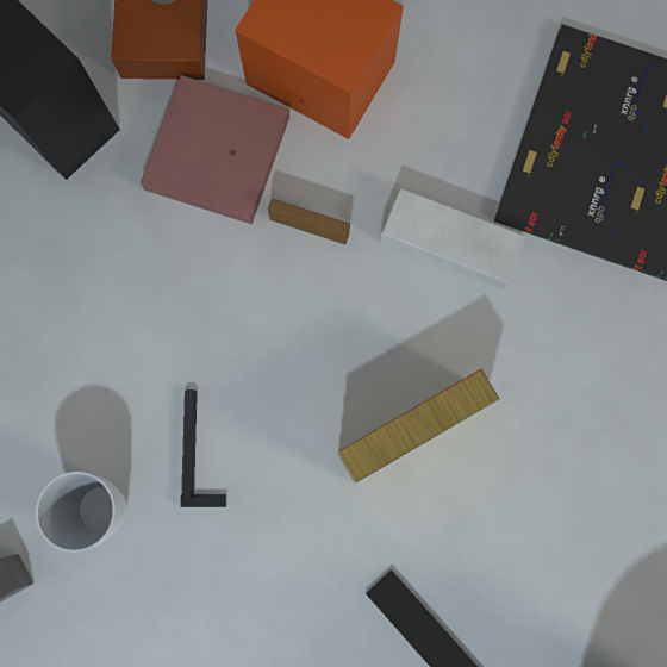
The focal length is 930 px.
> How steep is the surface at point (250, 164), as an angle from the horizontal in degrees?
0
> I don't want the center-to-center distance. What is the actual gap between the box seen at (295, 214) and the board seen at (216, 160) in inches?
0.5
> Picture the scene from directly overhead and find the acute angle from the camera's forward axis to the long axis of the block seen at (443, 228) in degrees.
70
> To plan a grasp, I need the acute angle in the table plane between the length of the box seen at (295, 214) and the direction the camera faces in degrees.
73
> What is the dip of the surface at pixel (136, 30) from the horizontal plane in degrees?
0
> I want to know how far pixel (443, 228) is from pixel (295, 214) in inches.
4.4
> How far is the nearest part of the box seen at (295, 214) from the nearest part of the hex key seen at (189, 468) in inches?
5.6
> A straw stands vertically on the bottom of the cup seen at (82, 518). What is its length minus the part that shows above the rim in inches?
2.9
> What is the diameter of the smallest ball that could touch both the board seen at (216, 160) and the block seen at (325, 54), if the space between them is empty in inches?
0.3
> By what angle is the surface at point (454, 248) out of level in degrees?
0
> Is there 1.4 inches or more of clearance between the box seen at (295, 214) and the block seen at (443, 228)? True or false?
false
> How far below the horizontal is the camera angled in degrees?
81
